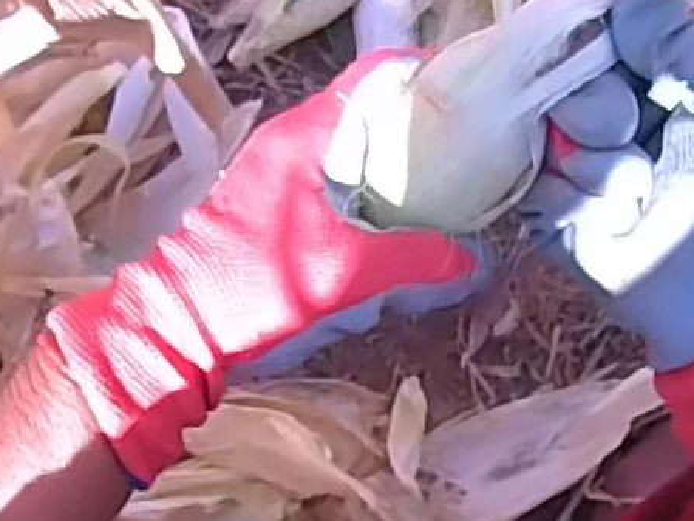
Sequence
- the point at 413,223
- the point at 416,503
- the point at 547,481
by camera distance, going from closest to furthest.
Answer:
the point at 413,223
the point at 416,503
the point at 547,481

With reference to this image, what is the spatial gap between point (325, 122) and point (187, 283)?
67 millimetres

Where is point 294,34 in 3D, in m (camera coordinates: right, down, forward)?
(-0.037, -0.160, 0.689)

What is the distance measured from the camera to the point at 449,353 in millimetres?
714

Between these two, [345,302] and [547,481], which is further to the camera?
[547,481]

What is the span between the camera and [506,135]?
282 mm

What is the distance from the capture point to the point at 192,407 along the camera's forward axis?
0.302 meters

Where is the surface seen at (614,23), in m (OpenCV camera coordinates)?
(0.075, -0.067, 0.269)

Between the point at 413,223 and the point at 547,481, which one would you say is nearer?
the point at 413,223

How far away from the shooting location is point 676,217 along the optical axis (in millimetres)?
270

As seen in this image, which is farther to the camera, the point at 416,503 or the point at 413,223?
the point at 416,503

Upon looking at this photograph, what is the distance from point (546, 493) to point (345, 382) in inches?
6.22

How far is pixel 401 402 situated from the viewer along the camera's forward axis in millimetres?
655

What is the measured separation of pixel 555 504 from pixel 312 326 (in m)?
0.454

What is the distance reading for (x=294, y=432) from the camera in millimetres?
544

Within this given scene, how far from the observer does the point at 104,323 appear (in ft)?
0.933

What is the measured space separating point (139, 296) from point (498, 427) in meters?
0.463

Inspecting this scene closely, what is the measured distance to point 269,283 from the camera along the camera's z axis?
0.284 metres

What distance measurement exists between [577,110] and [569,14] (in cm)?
2.7

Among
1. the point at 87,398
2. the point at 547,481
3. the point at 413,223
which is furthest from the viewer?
the point at 547,481

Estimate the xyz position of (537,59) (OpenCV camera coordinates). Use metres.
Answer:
(0.053, -0.056, 0.266)

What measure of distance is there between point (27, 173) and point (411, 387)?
0.299m

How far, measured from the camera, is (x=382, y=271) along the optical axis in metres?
0.287
